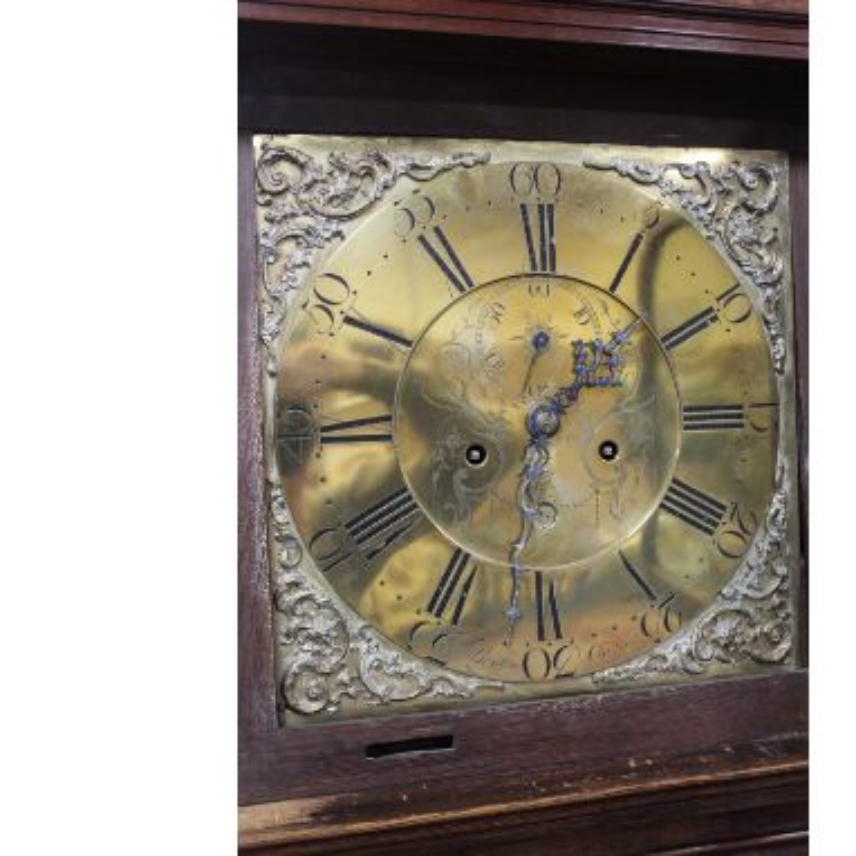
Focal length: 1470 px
Q: Estimate the true distance between the ornate scrollwork near (321,211) and the engraved dial centre near (507,406). Round it. Spell it out.
A: fifteen centimetres
Q: How far does the engraved dial centre near (507,406) lie from the point of view of this shot? Round it. Spell it out.
A: eighty-five centimetres
Q: Tell me the distance from the viewpoint to the ornate scrollwork near (321,211). Round it. Spell it out.
A: eighty-two centimetres
Q: Let me know the depth of the surface at (673,346). Round it. Spell it out.
A: eighty-seven centimetres
Q: Length of the straight line joining the surface at (664,404) and the surface at (635,48)? Round it. Spell it out.
A: twenty-one centimetres
Q: what is distance of the surface at (635,48) to the camera
Round it. Spell it out.
A: eighty-two centimetres
